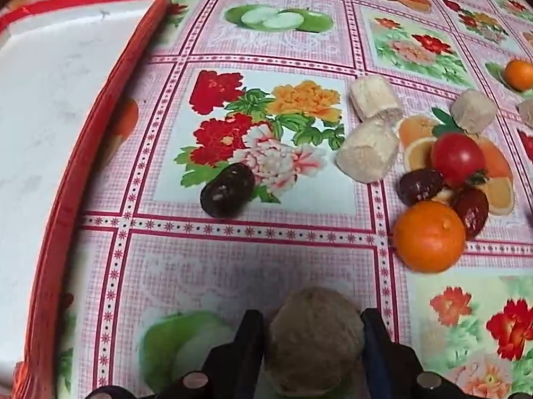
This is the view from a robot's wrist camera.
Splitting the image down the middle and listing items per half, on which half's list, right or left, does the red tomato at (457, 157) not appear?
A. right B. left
B. left
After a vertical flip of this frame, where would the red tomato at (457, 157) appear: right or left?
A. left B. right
B. right
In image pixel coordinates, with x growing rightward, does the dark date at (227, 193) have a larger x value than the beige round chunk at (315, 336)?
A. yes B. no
B. no
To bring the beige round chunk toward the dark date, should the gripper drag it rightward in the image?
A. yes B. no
B. no
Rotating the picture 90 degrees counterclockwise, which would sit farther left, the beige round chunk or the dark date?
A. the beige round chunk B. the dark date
B. the dark date
